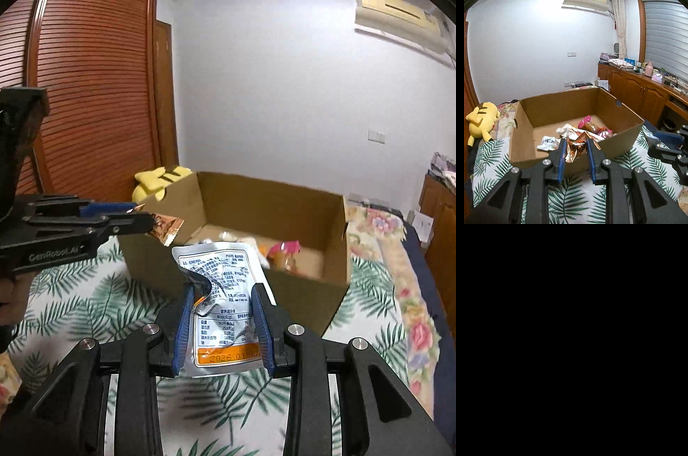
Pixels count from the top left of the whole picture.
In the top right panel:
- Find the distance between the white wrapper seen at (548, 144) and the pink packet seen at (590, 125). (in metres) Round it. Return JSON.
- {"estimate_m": 0.15}
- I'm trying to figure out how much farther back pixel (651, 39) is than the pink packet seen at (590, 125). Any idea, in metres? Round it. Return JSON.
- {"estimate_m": 0.76}
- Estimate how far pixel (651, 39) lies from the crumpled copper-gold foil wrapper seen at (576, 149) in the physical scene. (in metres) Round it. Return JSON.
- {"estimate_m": 2.06}
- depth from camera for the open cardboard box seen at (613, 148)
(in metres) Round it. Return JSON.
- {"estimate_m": 0.22}
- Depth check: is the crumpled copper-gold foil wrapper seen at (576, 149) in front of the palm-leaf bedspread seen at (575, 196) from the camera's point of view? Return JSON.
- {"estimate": true}
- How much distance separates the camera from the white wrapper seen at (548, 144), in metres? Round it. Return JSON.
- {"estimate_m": 0.30}
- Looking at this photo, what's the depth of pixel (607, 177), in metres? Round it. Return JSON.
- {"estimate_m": 0.06}
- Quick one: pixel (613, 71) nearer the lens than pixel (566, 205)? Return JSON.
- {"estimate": false}
